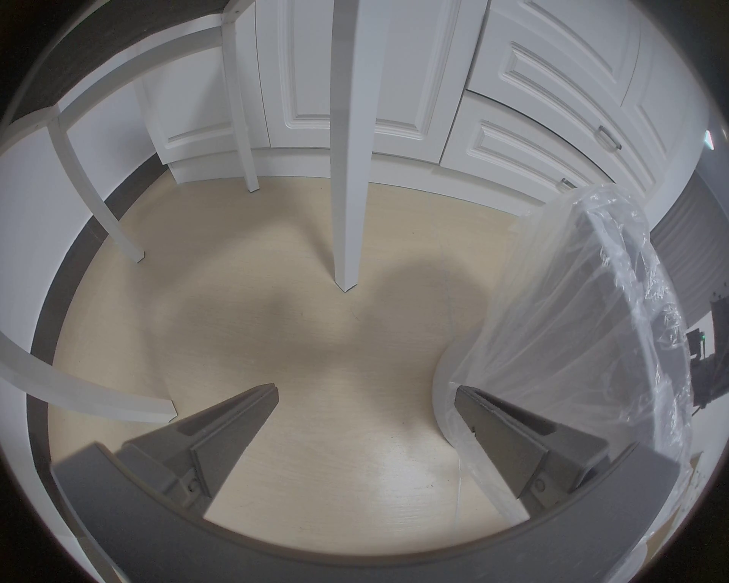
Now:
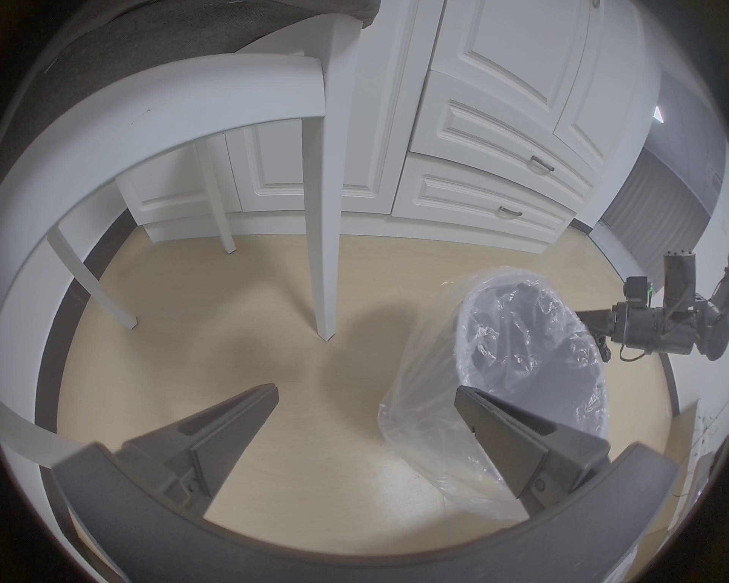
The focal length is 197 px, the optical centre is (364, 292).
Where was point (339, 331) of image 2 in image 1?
[363, 282]
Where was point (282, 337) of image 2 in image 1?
[292, 280]
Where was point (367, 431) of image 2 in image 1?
[378, 414]
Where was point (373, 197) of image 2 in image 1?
[421, 140]
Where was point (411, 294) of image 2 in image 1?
[455, 255]
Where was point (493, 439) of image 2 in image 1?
on the gripper
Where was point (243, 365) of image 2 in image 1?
[242, 307]
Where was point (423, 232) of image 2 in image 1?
[473, 193]
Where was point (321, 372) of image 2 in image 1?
[332, 328]
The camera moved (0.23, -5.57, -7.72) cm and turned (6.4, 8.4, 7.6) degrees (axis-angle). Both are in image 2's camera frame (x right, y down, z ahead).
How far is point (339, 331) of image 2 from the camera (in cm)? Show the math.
In image 1: (363, 282)
Lens distortion: small
With the camera's turn undone = (363, 282) rotated by (-6.4, -8.4, -7.6) degrees = (334, 306)
Disparity in y = 306 - 331 = -25 px
Pixels from centre = 306 - 292 = 14 px
Depth = (focal length * move down - pixels from centre * move ahead) / disparity = (197 * (-5.57) - 14 * (-7.72)) / (-25) = (-1097.29 - (-108.08)) / (-25) = -989.21 / (-25) = 39.6 cm
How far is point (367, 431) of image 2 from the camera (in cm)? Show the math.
In image 1: (378, 414)
Lens distortion: too large to triangulate
Estimated depth ≈ 28.3 cm
